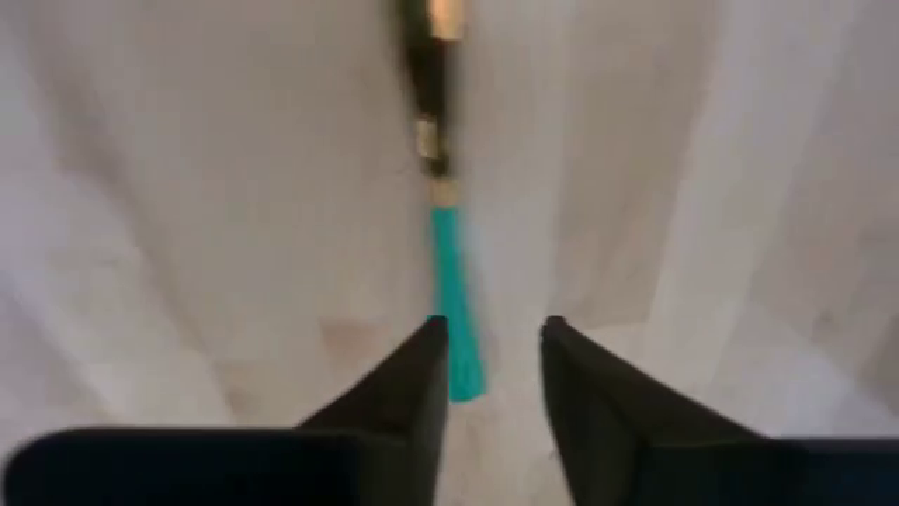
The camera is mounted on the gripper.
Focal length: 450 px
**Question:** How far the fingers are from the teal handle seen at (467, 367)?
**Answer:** approx. 10 cm

